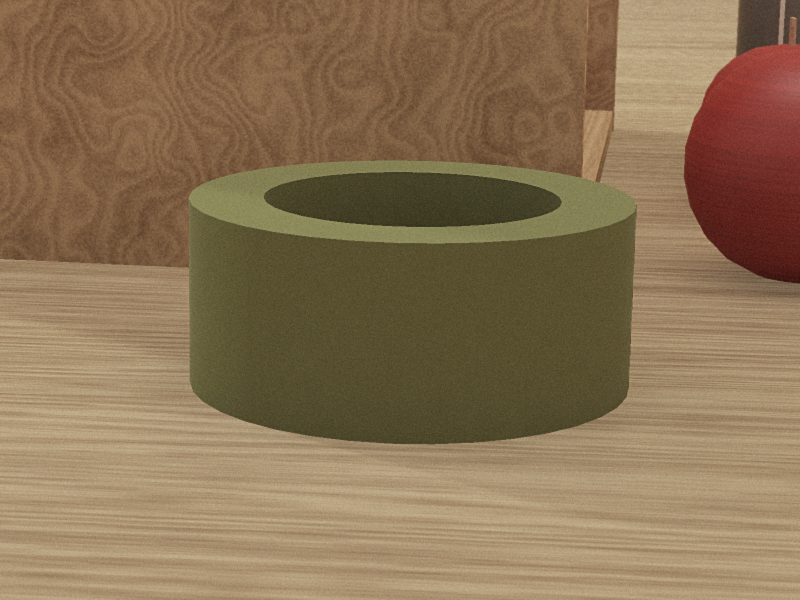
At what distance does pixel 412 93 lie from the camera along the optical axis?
2.118 feet

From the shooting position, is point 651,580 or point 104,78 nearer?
point 651,580

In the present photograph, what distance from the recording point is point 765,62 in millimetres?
644

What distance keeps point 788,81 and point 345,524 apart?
0.26m

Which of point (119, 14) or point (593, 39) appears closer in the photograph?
point (119, 14)

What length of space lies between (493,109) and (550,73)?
0.02 metres

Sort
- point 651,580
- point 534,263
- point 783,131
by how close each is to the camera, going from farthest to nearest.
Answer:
point 783,131 → point 534,263 → point 651,580

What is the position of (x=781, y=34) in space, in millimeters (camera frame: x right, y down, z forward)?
(151, -105, 826)

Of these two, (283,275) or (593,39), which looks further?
(593,39)

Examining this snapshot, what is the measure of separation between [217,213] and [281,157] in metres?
0.15

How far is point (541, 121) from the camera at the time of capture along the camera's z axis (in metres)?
0.64

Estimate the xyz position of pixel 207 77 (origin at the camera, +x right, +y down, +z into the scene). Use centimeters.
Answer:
(-6.0, -7.0, 65.3)

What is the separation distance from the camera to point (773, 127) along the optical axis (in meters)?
0.62

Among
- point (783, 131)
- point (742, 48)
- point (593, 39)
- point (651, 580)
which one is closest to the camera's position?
point (651, 580)

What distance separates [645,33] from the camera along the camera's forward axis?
139.1cm

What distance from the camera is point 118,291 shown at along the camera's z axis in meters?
0.63

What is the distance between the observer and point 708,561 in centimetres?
41.5

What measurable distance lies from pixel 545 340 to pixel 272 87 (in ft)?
0.63

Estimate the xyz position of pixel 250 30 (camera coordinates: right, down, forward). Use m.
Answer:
(-0.046, -0.084, 0.648)

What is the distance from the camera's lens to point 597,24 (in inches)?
37.61

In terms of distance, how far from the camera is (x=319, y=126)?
2.139ft

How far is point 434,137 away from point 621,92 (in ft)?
1.53

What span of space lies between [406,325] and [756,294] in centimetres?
19.7
